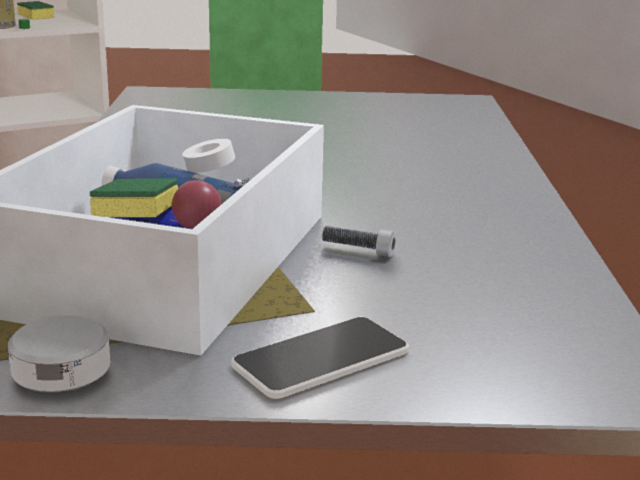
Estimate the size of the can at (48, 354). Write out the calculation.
Physical size ≈ 8.3 cm
Edge pixels: (9, 357), (109, 350)
Size in the image = √((109 - 9)² + (357 - 350)²) = 100 px
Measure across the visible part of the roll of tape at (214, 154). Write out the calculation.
Physical size ≈ 5.5 cm
Edge pixels: (185, 161), (232, 150)
Size in the image = √((232 - 185)² + (161 - 150)²) = 48 px
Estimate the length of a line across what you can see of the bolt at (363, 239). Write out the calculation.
Physical size ≈ 8.9 cm
Edge pixels: (322, 233), (395, 244)
Size in the image = √((395 - 322)² + (244 - 233)²) = 74 px
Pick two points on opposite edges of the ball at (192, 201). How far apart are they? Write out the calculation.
Physical size ≈ 4.9 cm
Edge pixels: (175, 217), (212, 186)
Size in the image = √((212 - 175)² + (217 - 186)²) = 48 px
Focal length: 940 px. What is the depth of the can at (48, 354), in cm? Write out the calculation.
Distance from the camera = focal length · physical size / size in the image = 940 · 8.3 / 100 = 78.0 cm
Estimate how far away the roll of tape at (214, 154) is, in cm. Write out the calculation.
Distance from the camera = focal length · physical size / size in the image = 940 · 5.5 / 48 = 107.7 cm
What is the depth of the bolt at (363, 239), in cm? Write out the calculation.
Distance from the camera = focal length · physical size / size in the image = 940 · 8.9 / 74 = 113.1 cm
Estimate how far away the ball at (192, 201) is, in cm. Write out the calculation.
Distance from the camera = focal length · physical size / size in the image = 940 · 4.9 / 48 = 96.0 cm
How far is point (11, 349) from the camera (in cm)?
80.2
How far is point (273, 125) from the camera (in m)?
1.167
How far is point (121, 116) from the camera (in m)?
1.182
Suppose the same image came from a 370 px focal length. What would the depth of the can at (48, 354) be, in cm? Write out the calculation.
Distance from the camera = focal length · physical size / size in the image = 370 · 8.3 / 100 = 30.7 cm
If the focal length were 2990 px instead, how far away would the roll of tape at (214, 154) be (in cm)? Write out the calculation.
Distance from the camera = focal length · physical size / size in the image = 2990 · 5.5 / 48 = 342.6 cm
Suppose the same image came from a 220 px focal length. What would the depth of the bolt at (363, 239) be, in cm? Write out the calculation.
Distance from the camera = focal length · physical size / size in the image = 220 · 8.9 / 74 = 26.5 cm
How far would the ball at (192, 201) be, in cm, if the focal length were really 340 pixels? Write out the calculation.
Distance from the camera = focal length · physical size / size in the image = 340 · 4.9 / 48 = 34.7 cm
